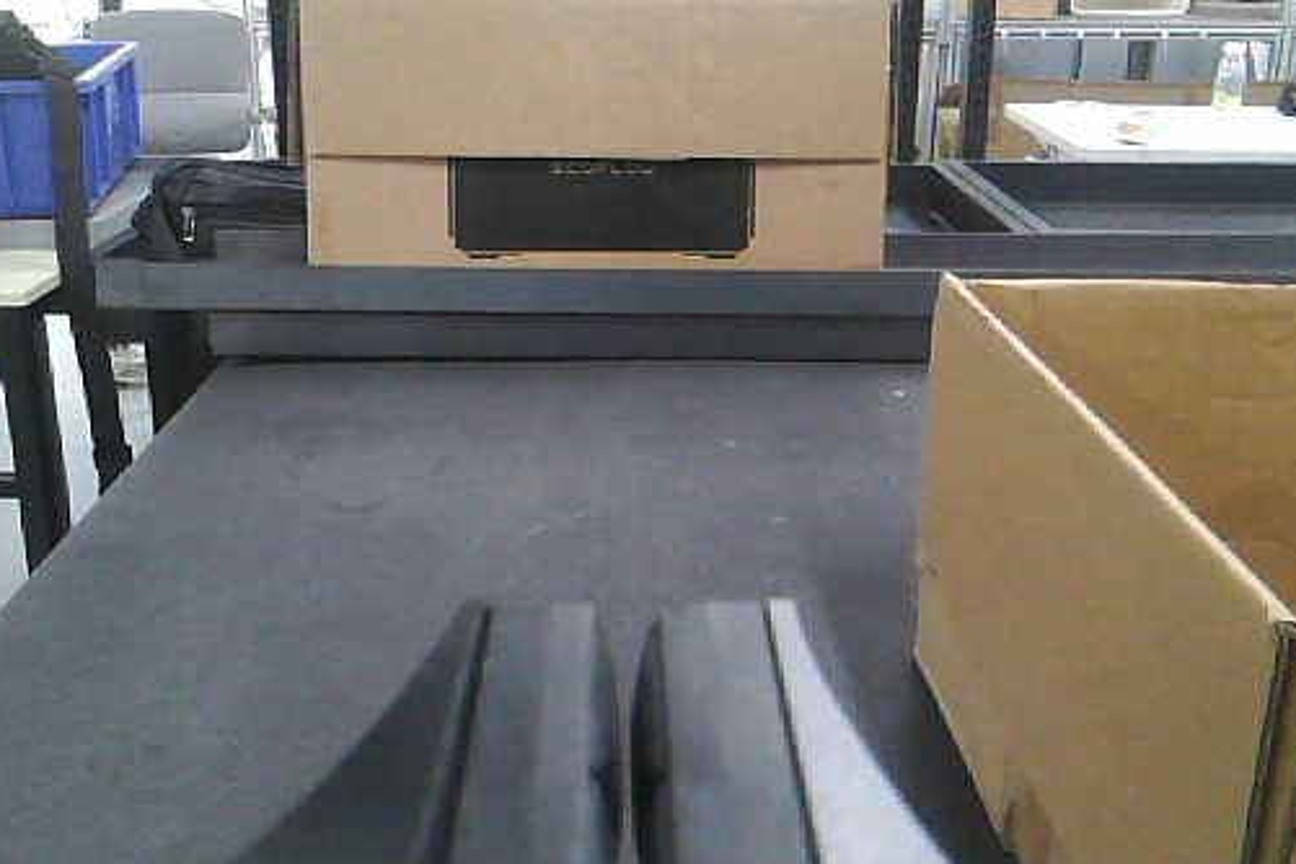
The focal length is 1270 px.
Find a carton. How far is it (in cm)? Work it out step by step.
Location: (536, 128)
Endpoints: (302, 125), (887, 130)
Apparent span = sqrt((887 - 302)^2 + (130 - 125)^2) = 585 px
True span ≈ 45.1 cm
Distance = focal length * true span / apparent span = 1270 * 45.1 / 585 = 97.9 cm
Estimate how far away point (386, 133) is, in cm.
97.4
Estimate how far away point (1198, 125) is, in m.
2.435
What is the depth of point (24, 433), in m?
1.342
